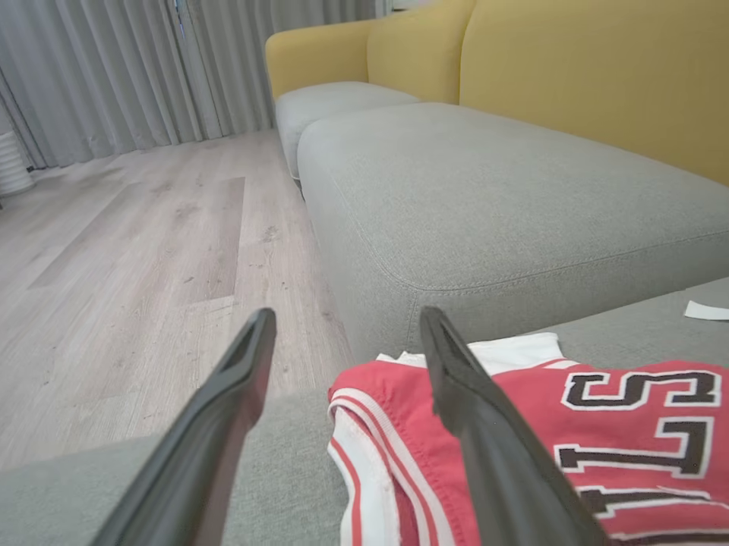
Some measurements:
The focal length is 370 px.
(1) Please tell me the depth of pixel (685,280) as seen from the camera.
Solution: Roughly 437 mm
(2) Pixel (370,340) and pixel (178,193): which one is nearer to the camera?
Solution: Pixel (370,340)
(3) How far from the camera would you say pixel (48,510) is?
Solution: Roughly 189 mm
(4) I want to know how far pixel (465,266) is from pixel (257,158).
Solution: Roughly 2196 mm
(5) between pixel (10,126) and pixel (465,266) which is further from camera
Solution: Pixel (10,126)
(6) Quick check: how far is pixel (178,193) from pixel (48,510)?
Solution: Roughly 1920 mm
